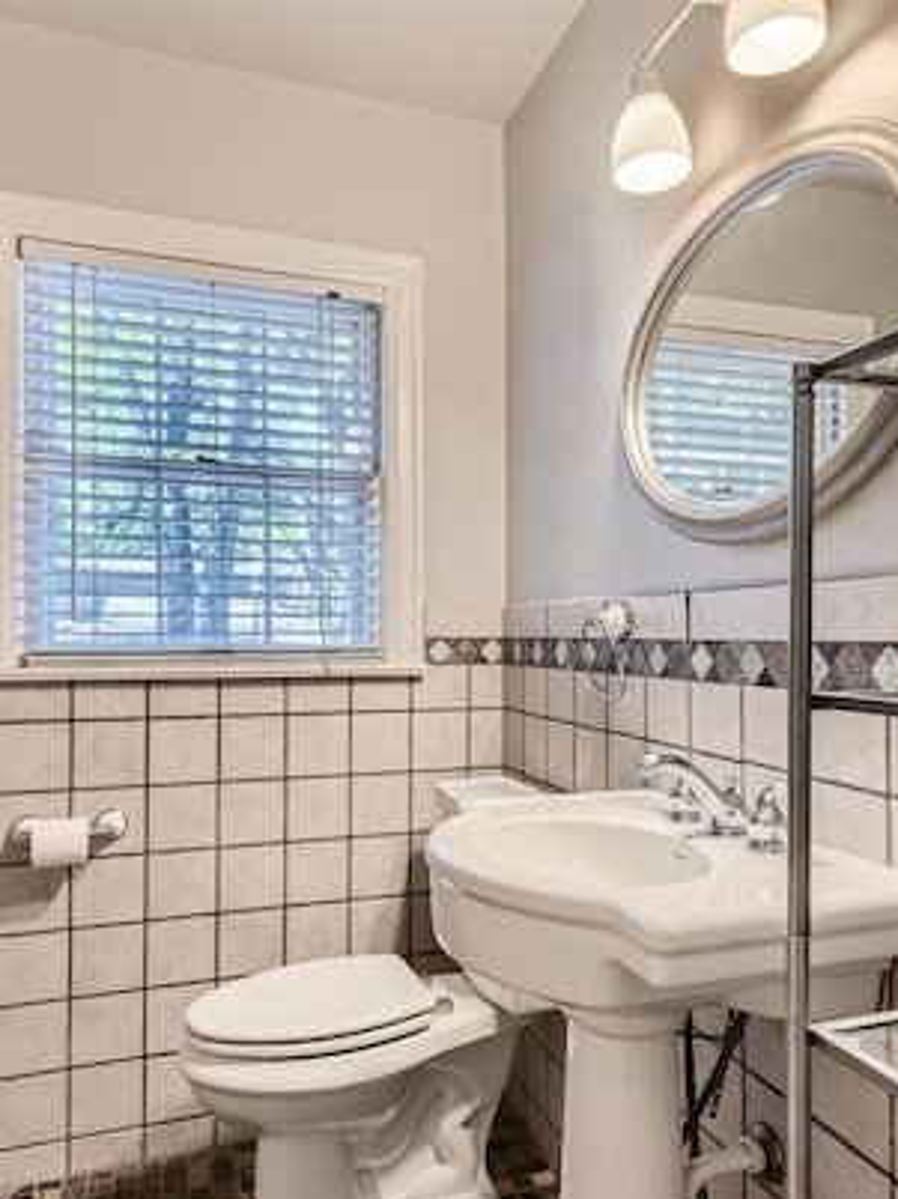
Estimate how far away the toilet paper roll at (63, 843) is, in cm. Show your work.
Edge pixels: (28, 843), (90, 843)
True size: about 12.4 cm
Size in the image = 90 - 28 = 62 px
Focal length: about 870 px
Distance = focal length * true size / size in the image = 870 * 12.4 / 62 = 174.0 cm
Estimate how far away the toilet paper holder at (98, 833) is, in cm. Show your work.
Edge pixels: (6, 836), (128, 826)
True size: about 25.6 cm
Size in the image = sqrt((128 - 6)^2 + (836 - 826)^2) = 122 px
Distance = focal length * true size / size in the image = 870 * 25.6 / 122 = 182.6 cm
